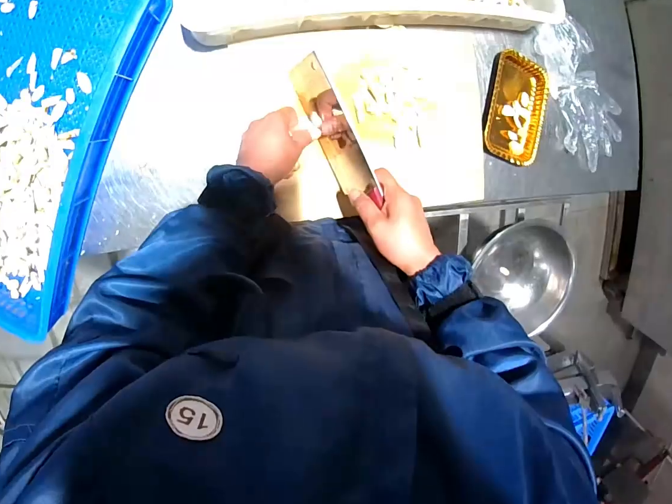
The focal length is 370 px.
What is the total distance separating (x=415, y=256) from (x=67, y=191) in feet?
1.459

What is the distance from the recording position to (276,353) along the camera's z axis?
0.226 m

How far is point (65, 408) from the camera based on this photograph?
0.157 meters

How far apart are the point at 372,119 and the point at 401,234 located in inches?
7.68

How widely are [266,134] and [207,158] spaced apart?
14.1 centimetres

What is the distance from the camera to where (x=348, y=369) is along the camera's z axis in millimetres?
215

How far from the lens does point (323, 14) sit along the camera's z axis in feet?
1.452

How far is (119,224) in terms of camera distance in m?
0.503

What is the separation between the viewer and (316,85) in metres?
0.482

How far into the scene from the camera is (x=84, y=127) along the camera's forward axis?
0.358 metres

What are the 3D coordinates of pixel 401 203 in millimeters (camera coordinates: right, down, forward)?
(78, -57, 426)

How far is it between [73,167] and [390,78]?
0.451 metres

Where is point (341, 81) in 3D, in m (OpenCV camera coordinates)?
(0.013, -0.248, 0.497)

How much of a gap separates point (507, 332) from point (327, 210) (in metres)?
0.306

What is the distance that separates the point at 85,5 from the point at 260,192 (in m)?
0.429

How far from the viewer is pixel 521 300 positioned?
0.953 m

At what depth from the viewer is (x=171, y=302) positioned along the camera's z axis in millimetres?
290

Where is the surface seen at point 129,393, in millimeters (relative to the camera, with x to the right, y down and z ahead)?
(-112, 79, 169)
